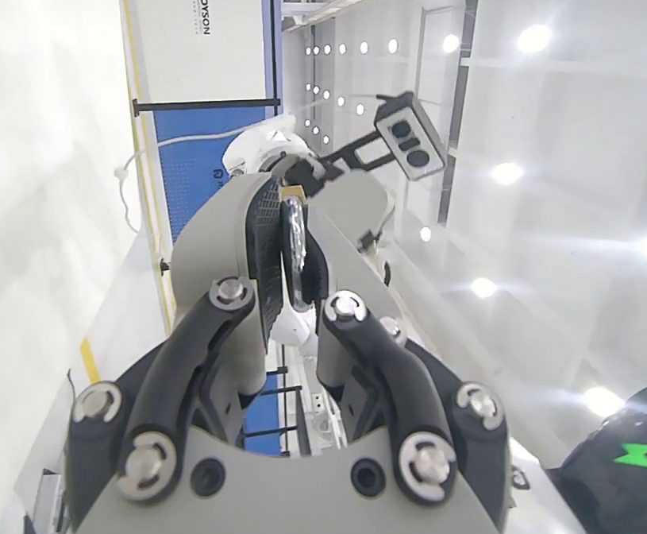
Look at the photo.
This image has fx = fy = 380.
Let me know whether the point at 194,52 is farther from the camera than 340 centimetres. No
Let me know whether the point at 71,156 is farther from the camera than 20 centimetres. Yes
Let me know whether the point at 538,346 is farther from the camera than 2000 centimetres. No
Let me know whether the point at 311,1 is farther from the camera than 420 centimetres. Yes
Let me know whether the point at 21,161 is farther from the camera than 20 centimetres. Yes
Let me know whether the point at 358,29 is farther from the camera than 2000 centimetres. No
